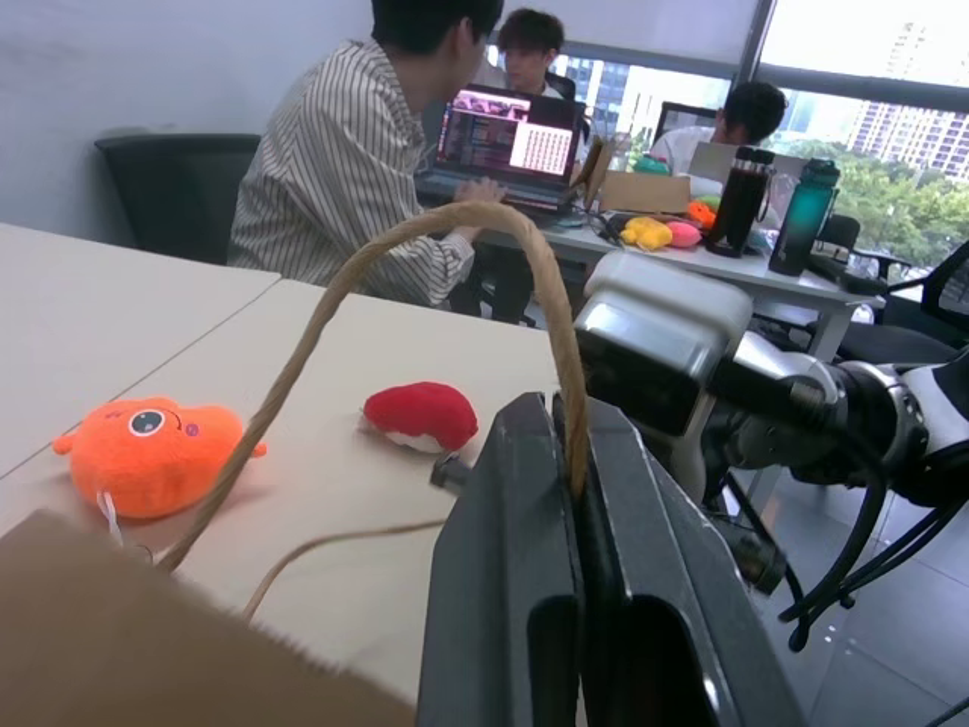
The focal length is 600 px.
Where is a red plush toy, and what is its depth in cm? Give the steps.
Location: (429, 417)
Endpoints: (372, 426), (472, 411)
Span in the image = √((472 − 372)² + (426 − 411)²) = 101 px
Physical span ≈ 7.3 cm
Depth = focal length × physical span ÷ span in the image = 600 × 7.3 ÷ 101 = 43.4 cm
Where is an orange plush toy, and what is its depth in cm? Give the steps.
Location: (149, 453)
Endpoints: (148, 399), (148, 517)
Span in the image = 517 − 399 = 118 px
Physical span ≈ 6.6 cm
Depth = focal length × physical span ÷ span in the image = 600 × 6.6 ÷ 118 = 33.6 cm
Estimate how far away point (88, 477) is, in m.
0.314
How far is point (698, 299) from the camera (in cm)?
17.5
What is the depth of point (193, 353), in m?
0.520
